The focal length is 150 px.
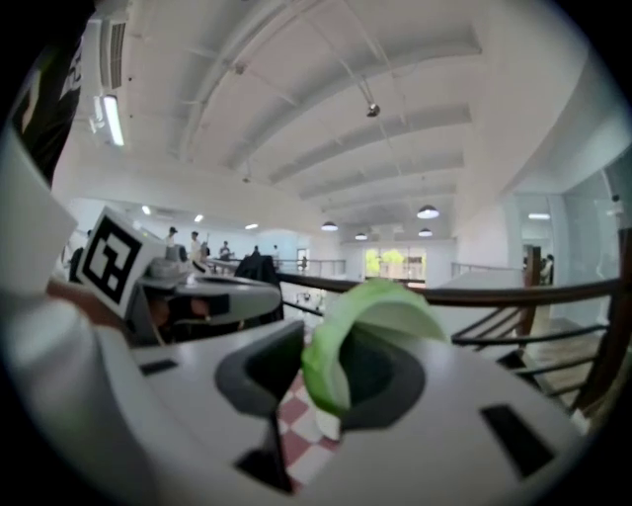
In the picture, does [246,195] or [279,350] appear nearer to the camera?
[279,350]

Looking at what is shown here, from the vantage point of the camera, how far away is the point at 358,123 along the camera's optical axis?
2.398m

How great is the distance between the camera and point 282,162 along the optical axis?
3.738 meters

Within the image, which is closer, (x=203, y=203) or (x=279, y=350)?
(x=279, y=350)

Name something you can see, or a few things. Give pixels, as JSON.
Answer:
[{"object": "curled leaf", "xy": [330, 342]}]

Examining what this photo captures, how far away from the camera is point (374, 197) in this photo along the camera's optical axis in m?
5.017

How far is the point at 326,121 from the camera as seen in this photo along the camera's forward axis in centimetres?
237.6

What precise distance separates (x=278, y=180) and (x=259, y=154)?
114.7 cm

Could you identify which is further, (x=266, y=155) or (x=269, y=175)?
(x=269, y=175)

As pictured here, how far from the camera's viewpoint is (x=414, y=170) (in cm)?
341.0

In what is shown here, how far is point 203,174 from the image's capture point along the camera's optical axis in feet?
11.041

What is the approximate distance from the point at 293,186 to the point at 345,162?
2007 millimetres

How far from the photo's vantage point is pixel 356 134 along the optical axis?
2.758 meters

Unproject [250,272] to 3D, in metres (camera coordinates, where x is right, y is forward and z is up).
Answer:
(-0.458, 0.952, -0.158)

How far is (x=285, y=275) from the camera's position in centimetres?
102.5

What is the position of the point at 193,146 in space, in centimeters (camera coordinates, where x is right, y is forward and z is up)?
(-282.0, 236.9, 230.8)

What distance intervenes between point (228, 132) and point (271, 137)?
94.0 centimetres

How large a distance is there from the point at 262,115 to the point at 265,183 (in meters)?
2.435
